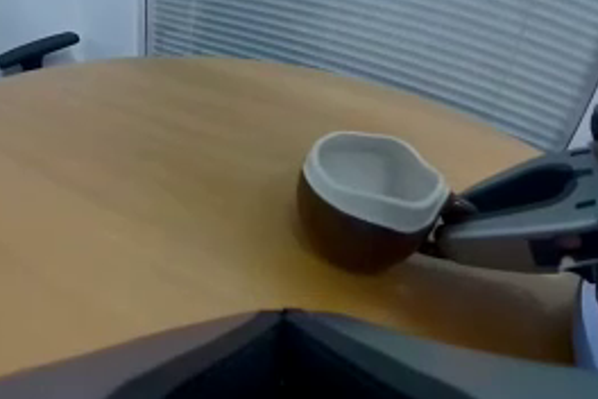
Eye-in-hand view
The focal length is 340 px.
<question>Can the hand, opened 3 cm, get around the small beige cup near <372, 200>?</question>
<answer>No.</answer>
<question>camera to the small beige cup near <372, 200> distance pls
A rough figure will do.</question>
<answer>Roughly 19 cm from the viewpoint.</answer>
